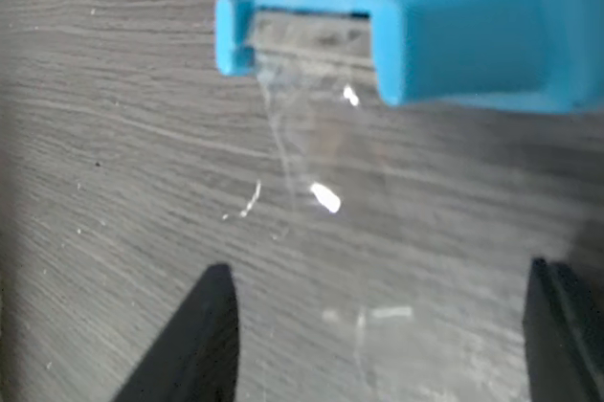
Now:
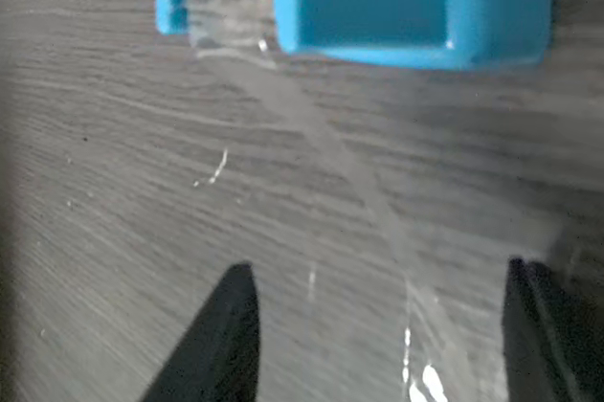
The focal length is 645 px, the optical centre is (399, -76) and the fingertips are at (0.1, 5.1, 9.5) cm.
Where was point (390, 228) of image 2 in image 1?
[450, 272]
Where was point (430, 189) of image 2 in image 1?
[499, 234]
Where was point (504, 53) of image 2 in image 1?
out of view
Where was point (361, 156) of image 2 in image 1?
[418, 196]
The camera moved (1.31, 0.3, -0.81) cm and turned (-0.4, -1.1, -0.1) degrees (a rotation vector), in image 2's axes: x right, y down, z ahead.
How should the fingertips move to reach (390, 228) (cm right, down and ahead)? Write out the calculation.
Match in image 1: (450, 272)
Lens distortion: small
With the camera's turn undone = (450, 272) rotated by (0.4, 1.1, 0.1) degrees = (462, 267)
Disparity in x = 462 - 390 = 72 px
Pixels from centre = 462 - 399 = 63 px
Depth = (focal length × move right - pixels from centre × move ahead) / disparity = (645 × 1.31 - 63 × (-0.81)) / 72 = (844.95 - (-51.03)) / 72 = 895.98 / 72 = 12.4 cm
Right of the camera ≈ -0.2 cm
Down from the camera ≈ 5.4 cm
From the fingertips = (right, down, depth) - fingertips = (-0.2, 5.4, 12.4) - (0.1, 5.1, 9.5) = (-0.3, 0.3, 2.9) cm
Between the fingers? no
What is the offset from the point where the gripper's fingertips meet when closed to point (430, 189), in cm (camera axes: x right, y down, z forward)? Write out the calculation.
Match in image 1: (499, 234)
Lens distortion: small
With the camera's turn undone = (499, 234) rotated by (0.4, 1.1, 0.1) degrees = (511, 230)
Disparity in x = 511 - 430 = 81 px
Pixels from centre = 511 - 399 = 112 px
Depth = (focal length × move right - pixels from centre × move ahead) / disparity = (645 × 1.31 - 112 × (-0.81)) / 81 = (844.95 - (-90.72)) / 81 = 935.67 / 81 = 11.6 cm
Right of the camera ≈ 0.6 cm
Down from the camera ≈ 4.5 cm
From the fingertips = (right, down, depth) - fingertips = (0.6, 4.5, 11.6) - (0.1, 5.1, 9.5) = (0.5, -0.6, 2.1) cm
Between the fingers? no
